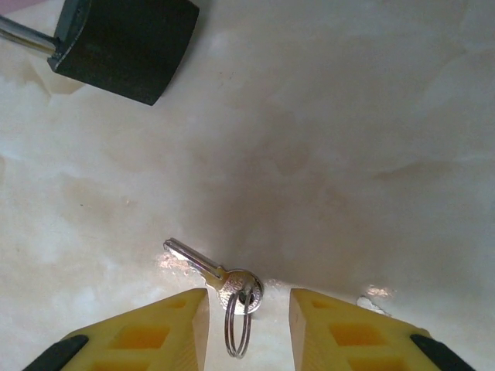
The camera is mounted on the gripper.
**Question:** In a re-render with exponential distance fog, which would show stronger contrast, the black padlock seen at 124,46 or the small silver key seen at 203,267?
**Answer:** the black padlock

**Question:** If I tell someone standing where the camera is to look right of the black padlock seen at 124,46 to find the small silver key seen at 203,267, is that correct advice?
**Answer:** yes

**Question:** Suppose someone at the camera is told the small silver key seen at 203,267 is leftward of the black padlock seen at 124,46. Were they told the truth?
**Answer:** no

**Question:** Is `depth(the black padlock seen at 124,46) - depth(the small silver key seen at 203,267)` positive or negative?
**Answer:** negative

